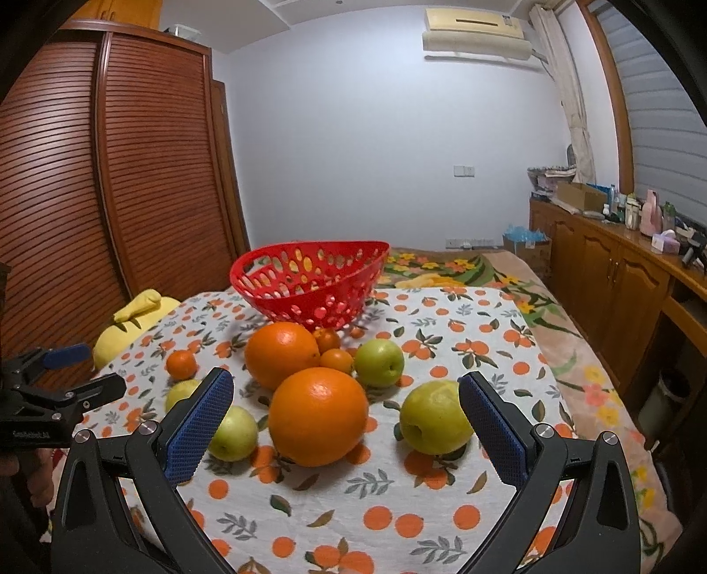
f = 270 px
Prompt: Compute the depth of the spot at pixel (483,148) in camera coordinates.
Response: ~173.5 cm

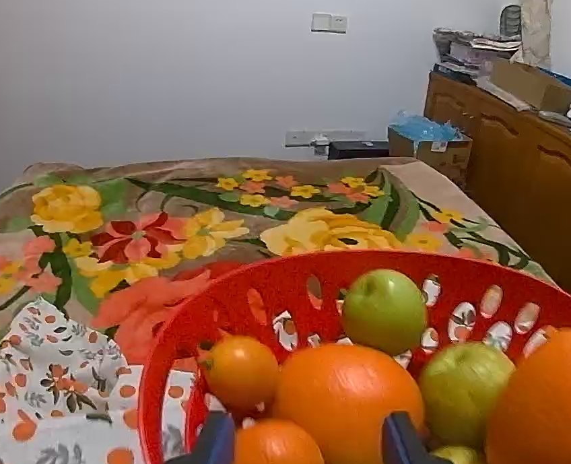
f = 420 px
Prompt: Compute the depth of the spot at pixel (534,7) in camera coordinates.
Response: ~152.3 cm

